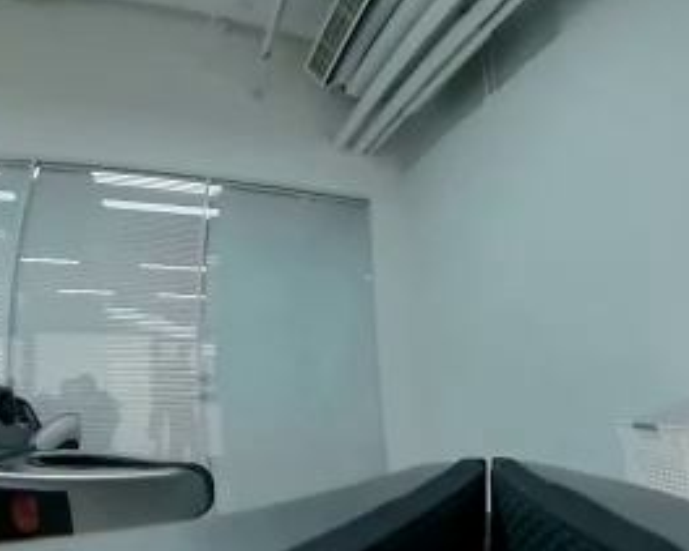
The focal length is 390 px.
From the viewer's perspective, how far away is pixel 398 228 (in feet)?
9.343

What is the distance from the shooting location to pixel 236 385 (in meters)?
2.377

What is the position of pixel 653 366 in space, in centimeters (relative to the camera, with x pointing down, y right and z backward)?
(33.9, 102.7, -105.3)

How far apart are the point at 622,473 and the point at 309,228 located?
7.414ft

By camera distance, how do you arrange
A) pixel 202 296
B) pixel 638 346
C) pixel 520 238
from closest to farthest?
pixel 638 346
pixel 520 238
pixel 202 296

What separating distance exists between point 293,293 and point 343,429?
897 millimetres

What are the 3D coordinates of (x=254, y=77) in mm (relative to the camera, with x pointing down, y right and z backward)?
(-1421, -719, -2817)

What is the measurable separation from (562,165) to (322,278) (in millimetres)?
1655

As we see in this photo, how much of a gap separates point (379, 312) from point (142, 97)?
2167mm

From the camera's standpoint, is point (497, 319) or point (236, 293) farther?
point (236, 293)

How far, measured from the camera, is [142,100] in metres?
2.586

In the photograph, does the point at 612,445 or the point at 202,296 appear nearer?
the point at 612,445

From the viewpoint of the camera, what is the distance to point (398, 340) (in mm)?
2653

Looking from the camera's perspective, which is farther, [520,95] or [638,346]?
[520,95]

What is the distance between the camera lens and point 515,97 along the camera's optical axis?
182.2cm

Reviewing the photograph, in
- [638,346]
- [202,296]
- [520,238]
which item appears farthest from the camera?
[202,296]

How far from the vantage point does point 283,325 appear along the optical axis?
251.9 centimetres

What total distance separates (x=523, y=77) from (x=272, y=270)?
1862 mm

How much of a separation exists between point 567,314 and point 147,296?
7.434 feet

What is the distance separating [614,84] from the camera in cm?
122.9

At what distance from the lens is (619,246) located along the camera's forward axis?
121.2 cm

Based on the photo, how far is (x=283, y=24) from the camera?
2.553 meters

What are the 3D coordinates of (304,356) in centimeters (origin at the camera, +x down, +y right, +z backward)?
(49.4, -25.6, -250.2)
